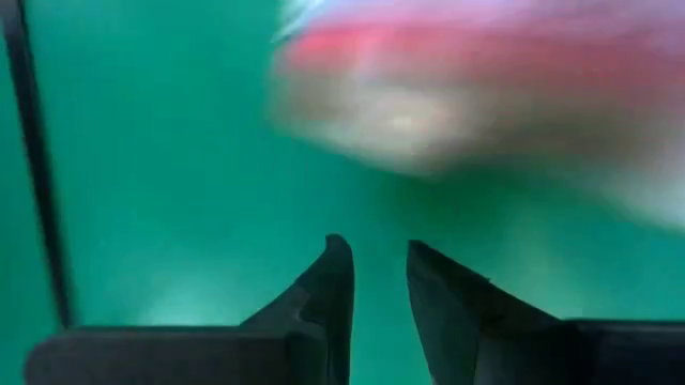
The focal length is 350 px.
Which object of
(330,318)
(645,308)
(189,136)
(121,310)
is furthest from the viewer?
(121,310)

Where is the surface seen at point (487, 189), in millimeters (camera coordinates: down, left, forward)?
(-2, -47, 114)

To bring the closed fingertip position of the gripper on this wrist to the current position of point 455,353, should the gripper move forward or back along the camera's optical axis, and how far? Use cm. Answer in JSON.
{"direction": "back", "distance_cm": 4.0}

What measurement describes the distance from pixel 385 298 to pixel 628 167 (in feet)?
0.289

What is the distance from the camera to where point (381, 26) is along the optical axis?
11.2 centimetres

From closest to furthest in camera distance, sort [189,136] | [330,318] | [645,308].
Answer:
[330,318]
[645,308]
[189,136]

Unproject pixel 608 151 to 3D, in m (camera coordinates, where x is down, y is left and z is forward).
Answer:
(-0.013, -0.079, 0.103)

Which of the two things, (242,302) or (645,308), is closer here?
(645,308)

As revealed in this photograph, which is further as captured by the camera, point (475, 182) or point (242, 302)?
point (242, 302)

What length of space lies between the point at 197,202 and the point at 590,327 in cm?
13.6

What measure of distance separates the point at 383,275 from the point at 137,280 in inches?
4.41

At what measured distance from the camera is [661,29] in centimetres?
9.5

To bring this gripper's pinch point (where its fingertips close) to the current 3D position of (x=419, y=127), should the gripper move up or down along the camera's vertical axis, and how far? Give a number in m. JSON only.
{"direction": "up", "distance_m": 0.041}

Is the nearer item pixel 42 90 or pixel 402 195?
pixel 402 195

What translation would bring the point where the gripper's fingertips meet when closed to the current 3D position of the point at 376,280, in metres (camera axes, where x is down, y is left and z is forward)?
(0.013, -0.001, 0.020)

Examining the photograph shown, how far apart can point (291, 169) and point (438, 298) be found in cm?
7.3

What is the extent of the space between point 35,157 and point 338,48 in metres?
0.146

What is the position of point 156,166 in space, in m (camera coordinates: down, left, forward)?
(-0.012, 0.077, 0.142)

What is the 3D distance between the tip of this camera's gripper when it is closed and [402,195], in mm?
24

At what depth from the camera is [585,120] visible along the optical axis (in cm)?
10.3

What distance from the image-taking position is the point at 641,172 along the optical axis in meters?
0.102

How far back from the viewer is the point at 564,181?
10.8 cm

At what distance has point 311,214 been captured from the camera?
13.0cm

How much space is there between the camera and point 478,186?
0.376 feet

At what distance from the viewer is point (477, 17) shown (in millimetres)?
105

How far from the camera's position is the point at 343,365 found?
3.33 inches

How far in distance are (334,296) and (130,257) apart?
0.126 meters
